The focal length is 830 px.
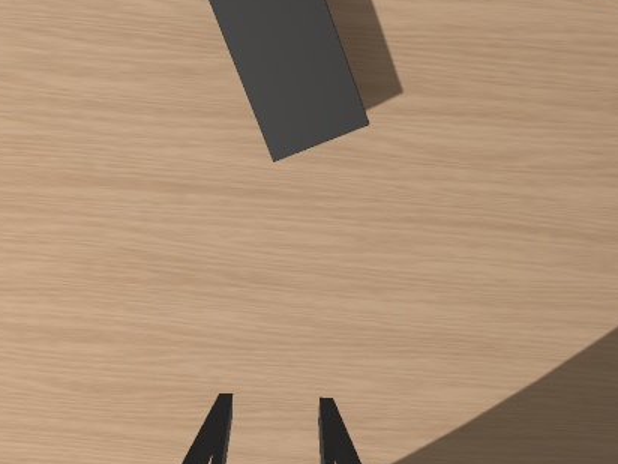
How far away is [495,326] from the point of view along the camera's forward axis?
459mm

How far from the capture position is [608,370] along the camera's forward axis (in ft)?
1.534

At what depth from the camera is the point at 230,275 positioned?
447mm

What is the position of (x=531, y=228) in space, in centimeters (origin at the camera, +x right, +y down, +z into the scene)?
(11.7, -0.1, 44.5)

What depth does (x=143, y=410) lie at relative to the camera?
18.36 inches

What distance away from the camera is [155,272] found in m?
0.445

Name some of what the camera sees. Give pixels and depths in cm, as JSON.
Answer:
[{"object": "block", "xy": [278, 30], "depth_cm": 37.4}]

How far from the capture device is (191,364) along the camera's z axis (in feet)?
1.508

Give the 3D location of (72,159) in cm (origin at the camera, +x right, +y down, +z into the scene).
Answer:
(-12.2, -3.7, 42.8)

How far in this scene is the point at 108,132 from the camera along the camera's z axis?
0.425m

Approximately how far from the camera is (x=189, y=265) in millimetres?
445
